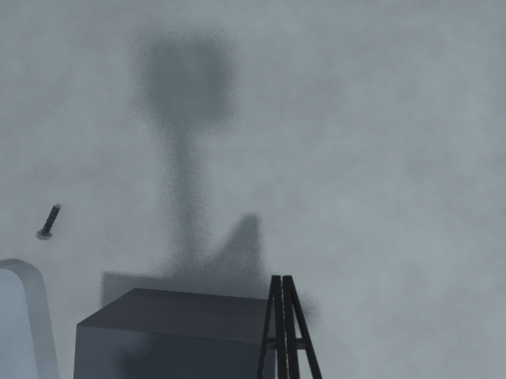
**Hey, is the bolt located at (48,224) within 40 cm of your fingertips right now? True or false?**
true

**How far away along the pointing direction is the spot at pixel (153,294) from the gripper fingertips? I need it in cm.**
Moving straight along its axis, the tool tip reaches the level of the spot at pixel (153,294) after 3.6 cm.

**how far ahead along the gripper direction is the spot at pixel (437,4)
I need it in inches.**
For the fingertips to be even with the spot at pixel (437,4), the arm must advance 6.2 in.

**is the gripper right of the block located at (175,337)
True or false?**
true

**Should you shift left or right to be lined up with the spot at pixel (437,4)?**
With respect to the fingers, the spot at pixel (437,4) is located on the right.

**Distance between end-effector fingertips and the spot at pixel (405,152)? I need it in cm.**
The straight-line distance between the gripper tips and the spot at pixel (405,152) is 13.2 cm.

